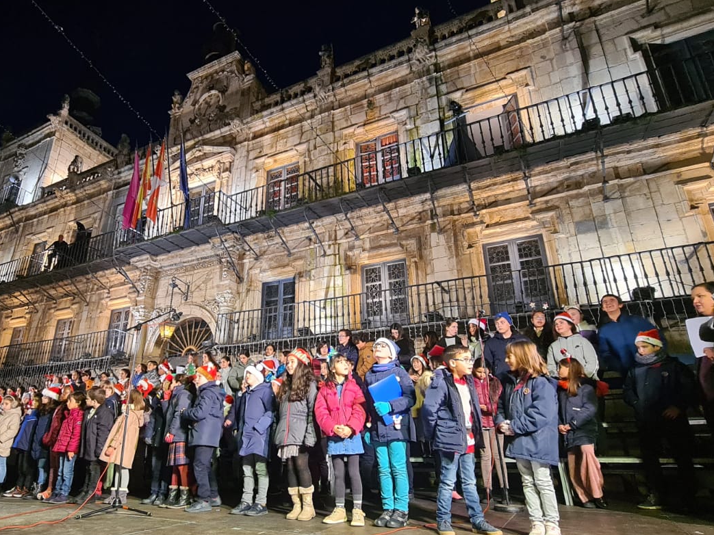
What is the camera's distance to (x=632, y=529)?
389 centimetres

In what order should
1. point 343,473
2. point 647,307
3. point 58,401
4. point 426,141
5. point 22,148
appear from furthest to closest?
1. point 22,148
2. point 426,141
3. point 647,307
4. point 58,401
5. point 343,473

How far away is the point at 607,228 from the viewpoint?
10.0 meters

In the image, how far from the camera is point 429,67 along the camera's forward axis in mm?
13163

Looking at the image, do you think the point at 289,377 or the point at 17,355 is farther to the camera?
the point at 17,355

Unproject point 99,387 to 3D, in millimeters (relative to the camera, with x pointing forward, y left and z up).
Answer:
(6329, 4222, -1967)

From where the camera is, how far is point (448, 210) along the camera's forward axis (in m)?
11.3

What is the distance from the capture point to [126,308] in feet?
45.5

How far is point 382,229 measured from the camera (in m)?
11.7

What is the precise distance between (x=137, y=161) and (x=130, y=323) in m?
5.21

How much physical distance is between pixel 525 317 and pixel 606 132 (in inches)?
160

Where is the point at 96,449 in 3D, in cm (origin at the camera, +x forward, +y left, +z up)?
(548, 372, -261)

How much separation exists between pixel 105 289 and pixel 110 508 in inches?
466

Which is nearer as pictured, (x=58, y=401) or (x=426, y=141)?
(x=58, y=401)

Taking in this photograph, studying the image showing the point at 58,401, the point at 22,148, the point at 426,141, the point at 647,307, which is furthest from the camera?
the point at 22,148

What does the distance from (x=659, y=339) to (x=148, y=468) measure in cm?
761

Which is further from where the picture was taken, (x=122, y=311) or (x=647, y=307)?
(x=122, y=311)

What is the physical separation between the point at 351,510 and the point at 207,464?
184 centimetres

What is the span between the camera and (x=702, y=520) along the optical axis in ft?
14.3

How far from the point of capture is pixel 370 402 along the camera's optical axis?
15.5 feet

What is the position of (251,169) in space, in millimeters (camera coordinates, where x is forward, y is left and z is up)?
(14097, 3640, 3314)

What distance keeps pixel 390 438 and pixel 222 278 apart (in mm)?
9699

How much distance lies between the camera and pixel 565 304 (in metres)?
9.49
